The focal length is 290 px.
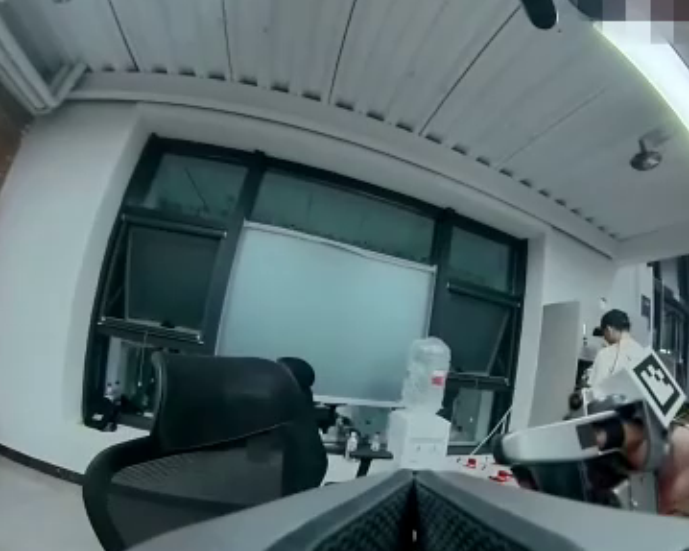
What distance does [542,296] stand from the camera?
2271 mm

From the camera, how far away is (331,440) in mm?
2209

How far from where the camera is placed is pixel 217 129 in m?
2.17

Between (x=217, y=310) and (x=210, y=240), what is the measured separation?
545 mm

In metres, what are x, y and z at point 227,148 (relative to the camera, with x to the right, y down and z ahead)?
(-0.984, -1.062, 2.390)

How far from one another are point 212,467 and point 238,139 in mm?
2356

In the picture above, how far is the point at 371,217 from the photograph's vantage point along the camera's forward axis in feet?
8.54

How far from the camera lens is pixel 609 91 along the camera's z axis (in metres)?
1.19

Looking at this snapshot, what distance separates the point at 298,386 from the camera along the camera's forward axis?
2.102 feet

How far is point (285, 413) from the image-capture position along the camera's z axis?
1.963 feet

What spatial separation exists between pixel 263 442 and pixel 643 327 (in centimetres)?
361.5

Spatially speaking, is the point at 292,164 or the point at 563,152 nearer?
the point at 563,152

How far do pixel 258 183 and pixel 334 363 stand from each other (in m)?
1.59

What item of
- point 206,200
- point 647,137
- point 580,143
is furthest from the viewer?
point 206,200

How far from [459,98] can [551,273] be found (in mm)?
1773

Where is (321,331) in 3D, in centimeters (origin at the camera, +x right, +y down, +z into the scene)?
(-18.5, 42.7, 224.5)

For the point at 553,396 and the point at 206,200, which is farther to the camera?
the point at 206,200

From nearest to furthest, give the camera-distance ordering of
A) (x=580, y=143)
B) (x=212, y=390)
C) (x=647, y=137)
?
(x=212, y=390)
(x=647, y=137)
(x=580, y=143)

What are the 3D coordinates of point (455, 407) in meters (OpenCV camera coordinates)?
(1.042, 1.257, 2.427)

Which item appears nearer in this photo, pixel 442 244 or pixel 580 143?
pixel 580 143

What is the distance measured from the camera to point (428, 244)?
8.719 feet

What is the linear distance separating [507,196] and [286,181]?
1918 mm

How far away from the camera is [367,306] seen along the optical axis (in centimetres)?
234.4
